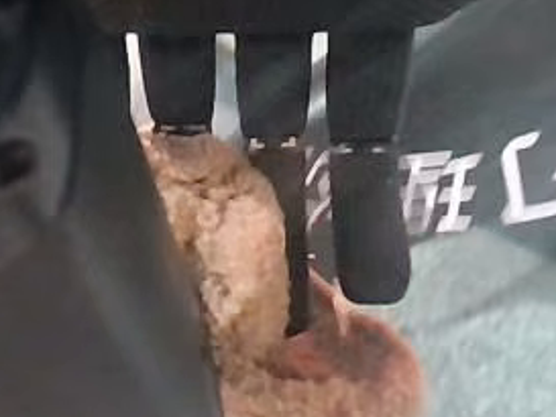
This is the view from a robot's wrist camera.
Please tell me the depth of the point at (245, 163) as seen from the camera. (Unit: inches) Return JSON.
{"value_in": 4.2}
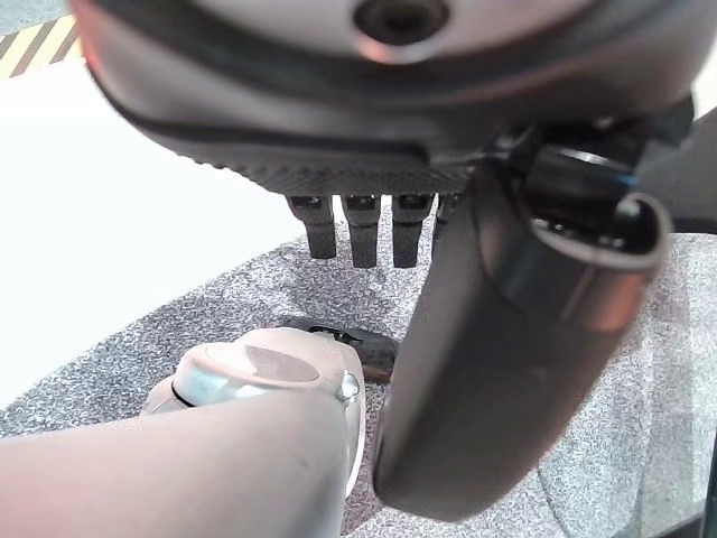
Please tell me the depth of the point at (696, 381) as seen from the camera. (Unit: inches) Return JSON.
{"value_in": 23.3}
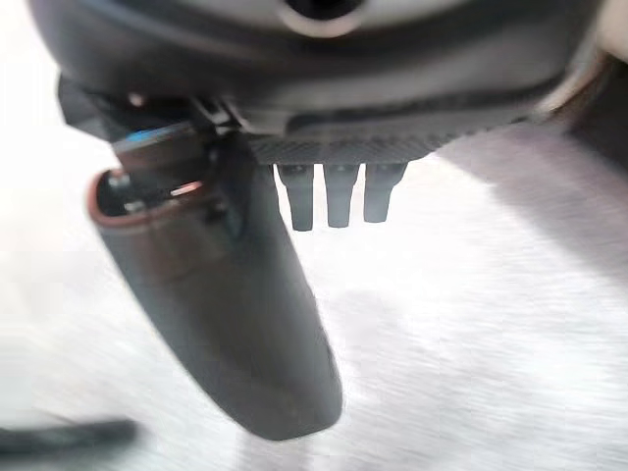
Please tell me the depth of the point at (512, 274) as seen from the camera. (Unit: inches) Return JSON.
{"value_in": 17.6}
